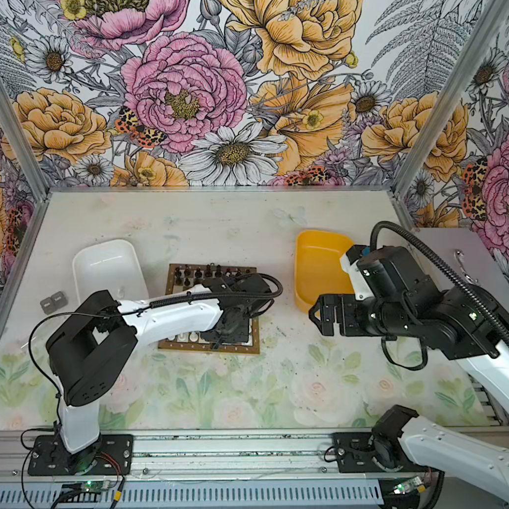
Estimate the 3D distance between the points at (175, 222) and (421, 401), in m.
0.773
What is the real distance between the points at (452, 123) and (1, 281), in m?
1.326
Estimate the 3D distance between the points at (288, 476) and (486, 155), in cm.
85.7
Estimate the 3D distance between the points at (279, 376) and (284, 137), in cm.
67.9
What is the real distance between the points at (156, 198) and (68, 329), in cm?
77.7
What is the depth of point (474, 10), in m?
0.877
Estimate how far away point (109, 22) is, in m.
0.891
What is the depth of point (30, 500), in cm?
70.2
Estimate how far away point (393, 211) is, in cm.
121.4
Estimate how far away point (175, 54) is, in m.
0.951
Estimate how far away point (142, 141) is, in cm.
114.8
